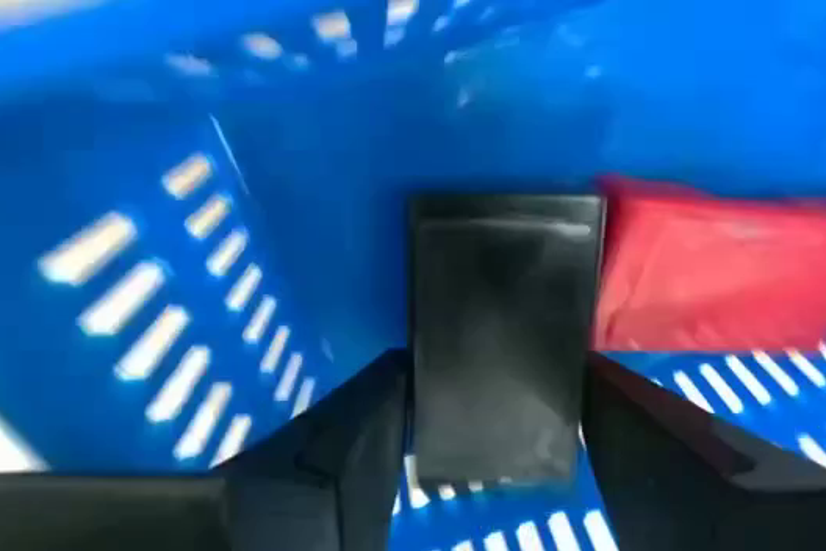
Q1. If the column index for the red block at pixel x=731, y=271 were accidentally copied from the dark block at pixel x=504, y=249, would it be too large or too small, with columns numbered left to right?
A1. Too small

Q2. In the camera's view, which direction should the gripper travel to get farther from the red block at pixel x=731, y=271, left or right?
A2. Left

